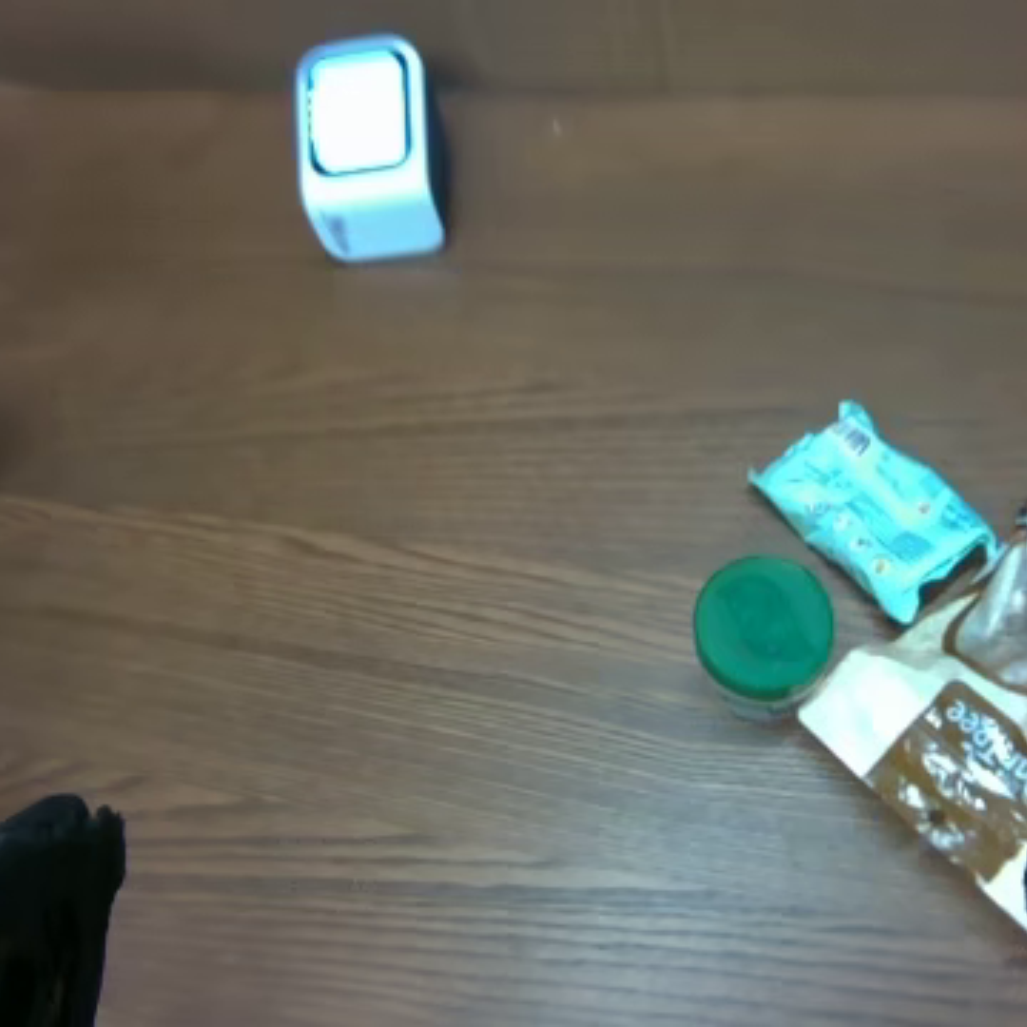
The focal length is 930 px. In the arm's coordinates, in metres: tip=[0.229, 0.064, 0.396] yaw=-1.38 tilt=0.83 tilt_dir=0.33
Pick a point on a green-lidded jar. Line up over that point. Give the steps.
Green-lidded jar: pixel (760, 609)
Where the gripper would land: (719, 881)
Error right in the picture ~ 0.027 m
Error up in the picture ~ 0.119 m
Picture right, in the arm's axes = (cos(yaw), sin(yaw)) = (cos(-1.38), sin(-1.38)) = (0.190, -0.982)
Picture up, in the arm's axes = (-sin(yaw), cos(yaw)) = (0.982, 0.190)
Move = error right * picture right + error up * picture up = 0.027 * (0.190, -0.982) + 0.119 * (0.982, 0.190) = (0.122, -0.004) m
Goal = tip + move = (0.229, 0.064) + (0.122, -0.004) = (0.351, 0.060) m
Length of the move = sqrt(0.122**2 + (-0.004)**2) = 0.122 m
Already lined up (within 0.02 m)? 0.122 >= 0.02, so no
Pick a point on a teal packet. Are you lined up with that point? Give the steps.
Teal packet: pixel (862, 500)
Where the gripper would land: (719, 881)
Error right in the picture ~ 0.089 m
Error up in the picture ~ 0.195 m
Picture right, in the arm's axes = (cos(yaw), sin(yaw)) = (cos(-1.38), sin(-1.38)) = (0.190, -0.982)
Picture up, in the arm's axes = (-sin(yaw), cos(yaw)) = (0.982, 0.190)
Move = error right * picture right + error up * picture up = 0.089 * (0.190, -0.982) + 0.195 * (0.982, 0.190) = (0.208, -0.050) m
Goal = tip + move = (0.229, 0.064) + (0.208, -0.050) = (0.437, 0.014) m
Length of the move = sqrt(0.208**2 + (-0.050)**2) = 0.214 m
Lined up (within 0.02 m)? 0.214 >= 0.02, so no
